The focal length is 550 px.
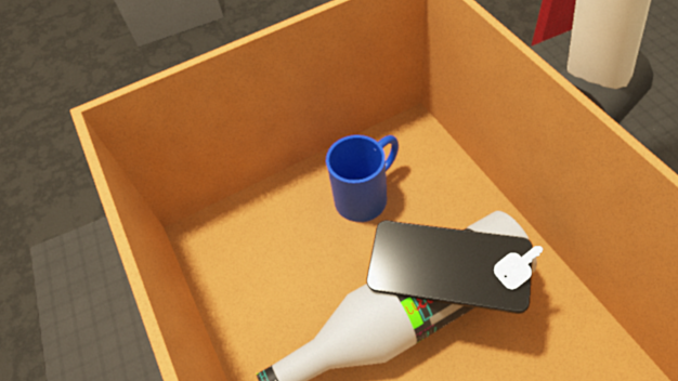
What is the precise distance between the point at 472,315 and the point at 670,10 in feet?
2.002

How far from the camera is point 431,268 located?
0.532 metres

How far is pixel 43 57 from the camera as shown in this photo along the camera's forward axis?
216.0 centimetres

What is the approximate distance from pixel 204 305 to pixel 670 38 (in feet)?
2.501

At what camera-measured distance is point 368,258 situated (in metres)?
0.645

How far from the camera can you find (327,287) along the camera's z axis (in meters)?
0.630

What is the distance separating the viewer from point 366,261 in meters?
0.643

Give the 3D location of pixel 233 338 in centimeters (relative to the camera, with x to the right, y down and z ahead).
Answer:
(-11.5, 16.1, 60.8)

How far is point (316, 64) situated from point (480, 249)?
27.2 centimetres

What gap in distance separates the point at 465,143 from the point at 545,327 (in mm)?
247

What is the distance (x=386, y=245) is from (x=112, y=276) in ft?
1.131

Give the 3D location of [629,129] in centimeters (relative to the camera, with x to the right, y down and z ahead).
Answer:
(38.7, -8.1, 71.7)

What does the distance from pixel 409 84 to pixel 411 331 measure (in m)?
0.341

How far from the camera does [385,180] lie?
63.9 centimetres

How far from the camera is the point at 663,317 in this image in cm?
50.2

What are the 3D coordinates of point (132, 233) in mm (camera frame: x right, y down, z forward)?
(-174, 36, 471)

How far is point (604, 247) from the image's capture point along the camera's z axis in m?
0.533

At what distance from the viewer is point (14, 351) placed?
4.912ft
